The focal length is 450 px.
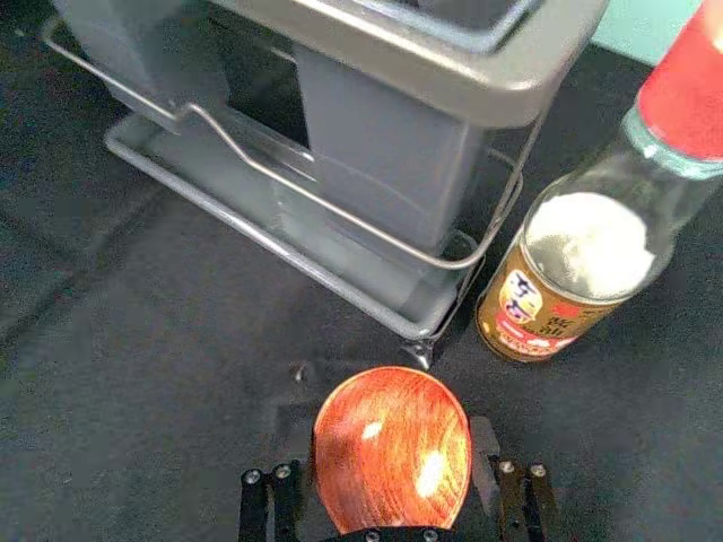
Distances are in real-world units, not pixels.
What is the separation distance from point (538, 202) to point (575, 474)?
139 mm

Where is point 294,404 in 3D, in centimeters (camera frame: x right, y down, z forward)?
(-3.3, 6.7, 22.3)

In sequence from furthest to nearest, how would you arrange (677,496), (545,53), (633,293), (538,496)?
1. (677,496)
2. (633,293)
3. (538,496)
4. (545,53)

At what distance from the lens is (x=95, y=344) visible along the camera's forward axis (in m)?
0.236

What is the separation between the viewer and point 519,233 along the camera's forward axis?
0.547ft

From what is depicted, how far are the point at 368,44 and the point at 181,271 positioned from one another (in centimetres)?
18.9

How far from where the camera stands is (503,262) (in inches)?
7.31

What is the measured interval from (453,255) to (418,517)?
137mm

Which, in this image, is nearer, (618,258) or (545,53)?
(545,53)

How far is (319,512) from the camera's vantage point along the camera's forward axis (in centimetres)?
20.6

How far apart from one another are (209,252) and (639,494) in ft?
0.825

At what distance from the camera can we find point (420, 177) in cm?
14.3

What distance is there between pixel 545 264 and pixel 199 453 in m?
0.180

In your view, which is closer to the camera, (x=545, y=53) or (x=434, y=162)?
(x=545, y=53)

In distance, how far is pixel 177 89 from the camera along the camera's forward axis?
0.218m

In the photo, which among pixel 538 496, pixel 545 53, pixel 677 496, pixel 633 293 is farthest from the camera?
pixel 677 496

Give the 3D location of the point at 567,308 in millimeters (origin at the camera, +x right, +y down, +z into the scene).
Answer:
(75, 13, 160)

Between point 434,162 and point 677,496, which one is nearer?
point 434,162

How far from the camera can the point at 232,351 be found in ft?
0.764

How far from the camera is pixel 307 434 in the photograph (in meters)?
0.154

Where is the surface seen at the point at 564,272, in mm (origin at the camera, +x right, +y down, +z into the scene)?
(69, 0, 149)

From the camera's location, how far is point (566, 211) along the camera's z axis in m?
0.142
